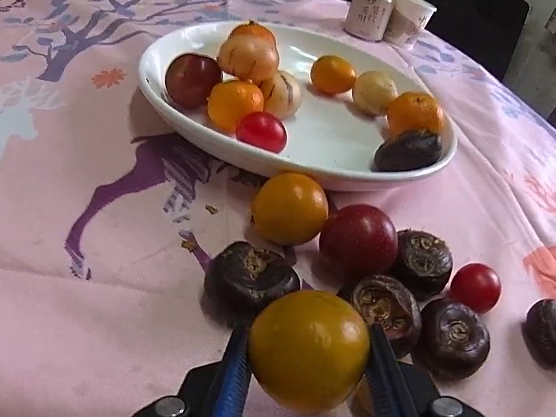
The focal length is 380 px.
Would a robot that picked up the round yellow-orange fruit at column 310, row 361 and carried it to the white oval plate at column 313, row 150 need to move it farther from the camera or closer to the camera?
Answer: farther
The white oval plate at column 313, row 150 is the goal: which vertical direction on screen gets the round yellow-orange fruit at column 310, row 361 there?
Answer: up
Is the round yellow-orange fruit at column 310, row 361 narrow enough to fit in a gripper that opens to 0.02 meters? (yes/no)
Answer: no
